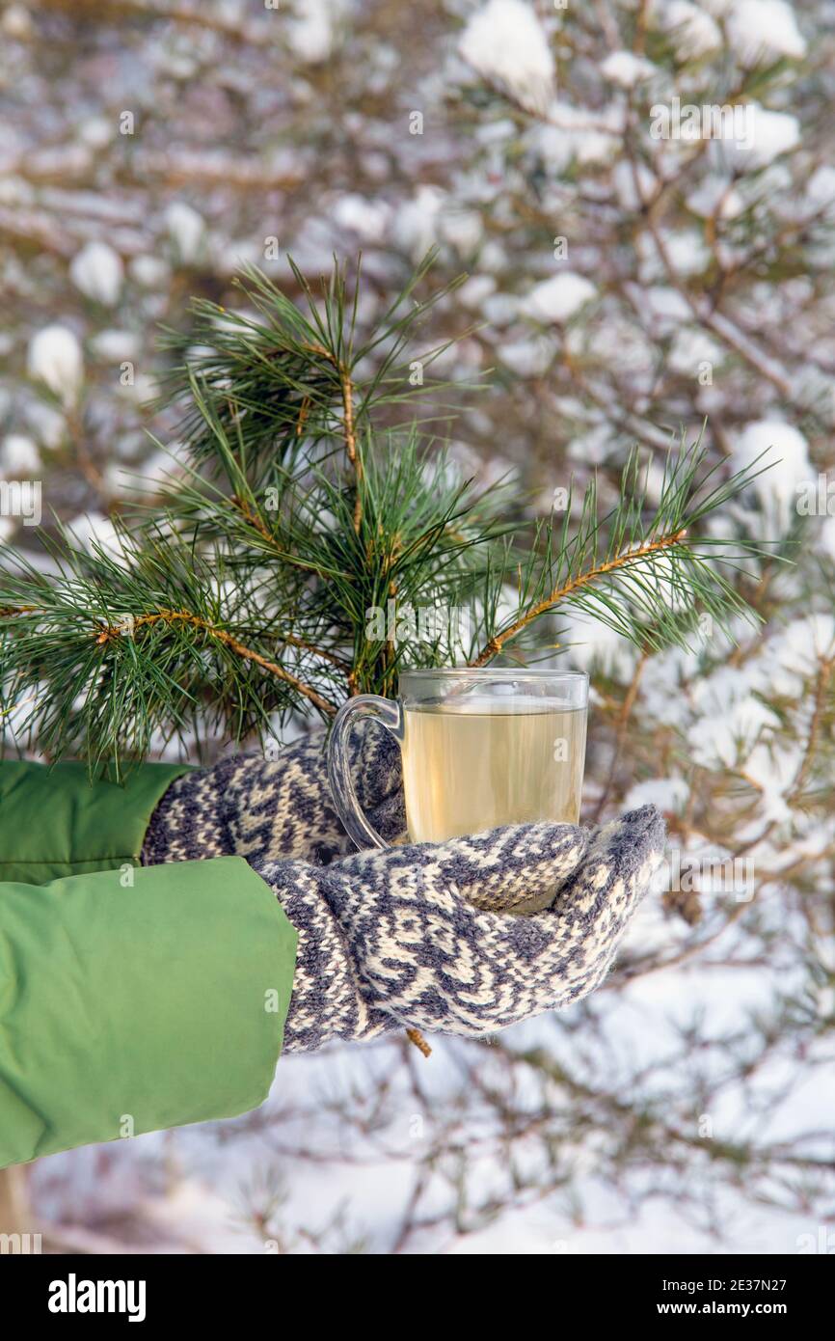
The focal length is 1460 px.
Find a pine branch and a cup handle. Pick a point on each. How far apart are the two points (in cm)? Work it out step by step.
Pine branch: at (638, 558), depth ≈ 71.5 cm
Cup handle: at (343, 770), depth ≈ 74.1 cm
Offset across the image ≈ 17.9 cm
Depth offset = 74.1 − 71.5 = 2.6 cm
Straight-line distance = √(offset across the image² + depth offset²) = √(17.9² + 2.6²) = 18.1 cm
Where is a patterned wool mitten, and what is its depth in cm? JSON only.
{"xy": [459, 927], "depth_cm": 65.5}
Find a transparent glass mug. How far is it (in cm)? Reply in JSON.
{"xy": [471, 752], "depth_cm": 68.9}
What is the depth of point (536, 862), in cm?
65.7
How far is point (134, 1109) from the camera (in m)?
0.651
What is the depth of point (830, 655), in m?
1.051
